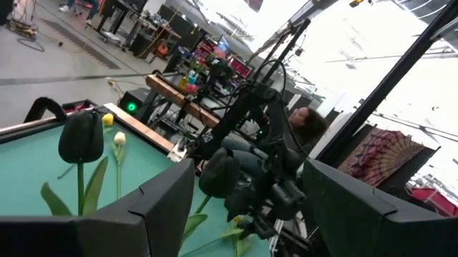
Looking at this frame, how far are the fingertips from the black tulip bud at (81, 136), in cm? 15.6
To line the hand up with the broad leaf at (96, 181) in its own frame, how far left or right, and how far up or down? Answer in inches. 5.4 left / 2.5 down
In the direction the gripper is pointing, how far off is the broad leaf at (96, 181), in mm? 90
